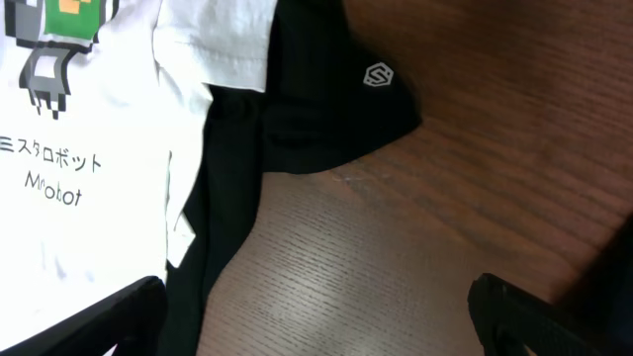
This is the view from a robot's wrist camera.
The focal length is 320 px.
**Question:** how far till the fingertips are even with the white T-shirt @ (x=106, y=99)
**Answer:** 14.8 centimetres.

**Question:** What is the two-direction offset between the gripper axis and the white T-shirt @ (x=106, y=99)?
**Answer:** Left 14.5 centimetres, up 2.5 centimetres.

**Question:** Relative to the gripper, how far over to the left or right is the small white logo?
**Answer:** Right 3.9 centimetres.

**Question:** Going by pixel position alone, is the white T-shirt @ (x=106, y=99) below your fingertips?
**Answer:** No.

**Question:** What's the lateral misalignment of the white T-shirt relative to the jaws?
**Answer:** Left 14.5 centimetres.

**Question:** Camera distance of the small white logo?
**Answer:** 20.5 centimetres.

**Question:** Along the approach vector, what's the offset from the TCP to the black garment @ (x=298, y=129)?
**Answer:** 13.2 centimetres.

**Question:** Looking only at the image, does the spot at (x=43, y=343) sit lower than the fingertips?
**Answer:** Yes.

